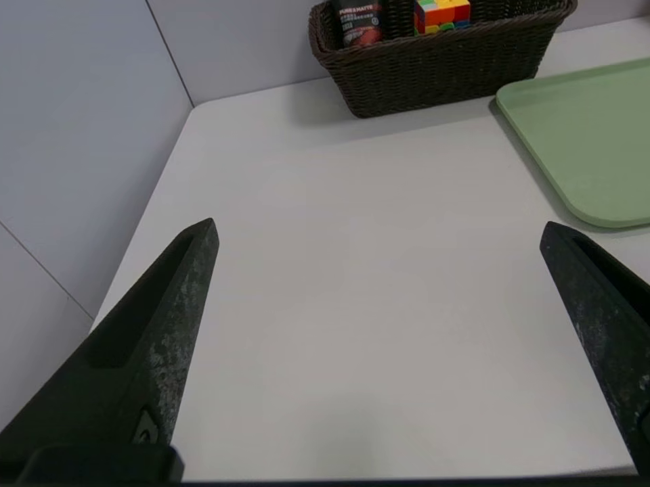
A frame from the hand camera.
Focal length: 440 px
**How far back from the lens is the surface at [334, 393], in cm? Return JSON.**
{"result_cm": 29.1}

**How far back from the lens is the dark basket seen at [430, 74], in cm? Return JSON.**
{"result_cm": 50.6}

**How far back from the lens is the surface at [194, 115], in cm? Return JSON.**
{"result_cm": 68.7}

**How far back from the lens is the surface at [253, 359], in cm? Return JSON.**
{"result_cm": 32.6}

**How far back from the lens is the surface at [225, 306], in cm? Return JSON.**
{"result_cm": 37.3}

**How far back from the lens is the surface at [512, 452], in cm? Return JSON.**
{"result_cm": 23.9}

